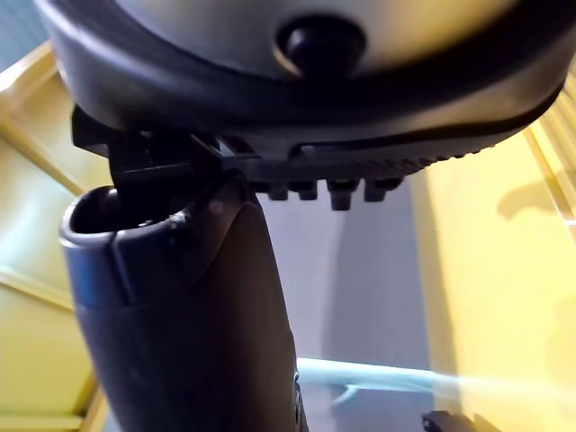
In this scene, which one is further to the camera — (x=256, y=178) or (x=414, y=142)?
(x=256, y=178)

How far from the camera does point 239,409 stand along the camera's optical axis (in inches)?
2.53

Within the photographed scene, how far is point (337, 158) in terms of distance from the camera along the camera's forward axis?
70 millimetres

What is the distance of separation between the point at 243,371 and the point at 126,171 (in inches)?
2.07

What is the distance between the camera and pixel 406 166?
76 millimetres

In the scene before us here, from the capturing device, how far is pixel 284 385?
0.281 ft

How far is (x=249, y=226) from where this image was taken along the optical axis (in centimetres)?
7.0

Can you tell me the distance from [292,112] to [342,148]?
1.7 centimetres

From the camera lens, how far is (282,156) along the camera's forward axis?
0.070 meters

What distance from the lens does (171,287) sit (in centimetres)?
4.8

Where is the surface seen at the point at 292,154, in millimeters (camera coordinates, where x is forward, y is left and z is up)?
(69, 0, 17)

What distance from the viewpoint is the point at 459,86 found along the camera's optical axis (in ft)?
0.170

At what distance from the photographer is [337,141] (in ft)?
0.198

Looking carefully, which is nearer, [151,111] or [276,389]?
[151,111]

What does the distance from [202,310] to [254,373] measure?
0.088ft

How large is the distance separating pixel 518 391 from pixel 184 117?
0.330 meters

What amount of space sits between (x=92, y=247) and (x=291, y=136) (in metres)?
0.043

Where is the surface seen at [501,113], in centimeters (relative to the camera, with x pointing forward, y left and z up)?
(5.7, -4.4, 2.2)

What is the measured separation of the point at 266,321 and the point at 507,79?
0.078 meters

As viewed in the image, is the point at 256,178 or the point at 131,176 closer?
the point at 131,176

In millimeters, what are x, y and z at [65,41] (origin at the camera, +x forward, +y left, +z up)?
(49, 42, 33)
